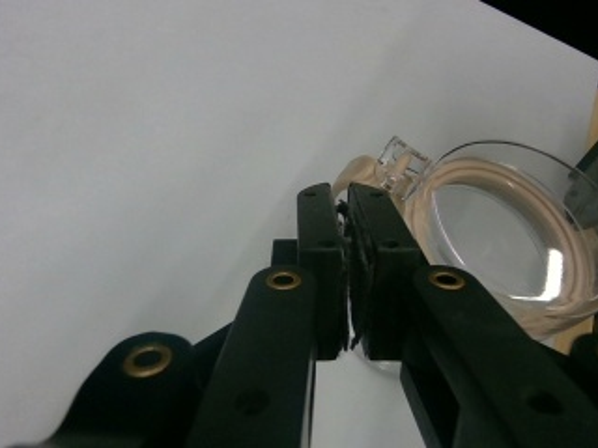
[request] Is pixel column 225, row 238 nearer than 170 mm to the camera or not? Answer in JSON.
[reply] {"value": false}
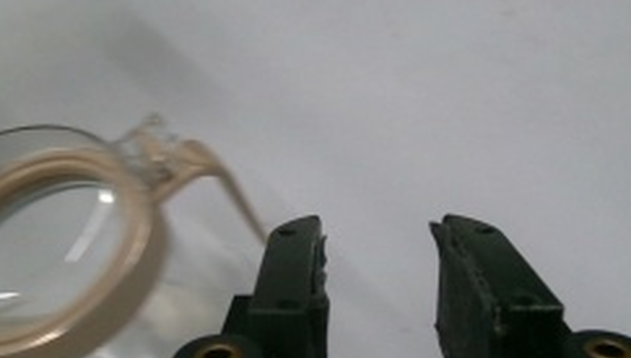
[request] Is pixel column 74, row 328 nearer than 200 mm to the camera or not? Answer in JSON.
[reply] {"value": true}
